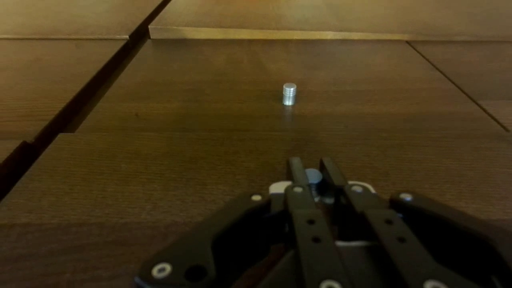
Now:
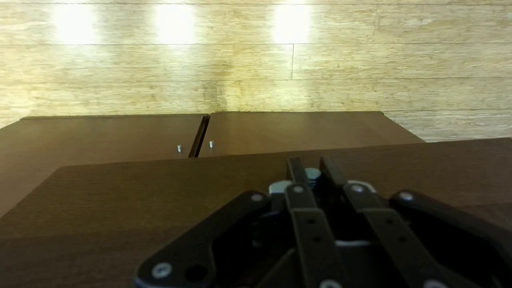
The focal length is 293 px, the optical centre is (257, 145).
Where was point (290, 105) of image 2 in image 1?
out of view
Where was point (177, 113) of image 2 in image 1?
out of view
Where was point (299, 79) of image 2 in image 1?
out of view
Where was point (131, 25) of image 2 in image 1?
out of view
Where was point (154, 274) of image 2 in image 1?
on the gripper
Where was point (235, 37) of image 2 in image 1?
out of view
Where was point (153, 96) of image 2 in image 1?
out of view
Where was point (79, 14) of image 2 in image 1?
out of view
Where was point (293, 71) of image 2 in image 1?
out of view
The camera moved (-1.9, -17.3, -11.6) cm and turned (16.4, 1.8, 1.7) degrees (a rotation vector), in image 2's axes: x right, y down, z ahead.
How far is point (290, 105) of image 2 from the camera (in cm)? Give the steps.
Match in image 1: out of view, so can't triangulate
Depth ~ 124.2 cm
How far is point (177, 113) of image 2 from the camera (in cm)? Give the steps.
Match in image 1: out of view, so can't triangulate
Depth ~ 122.5 cm
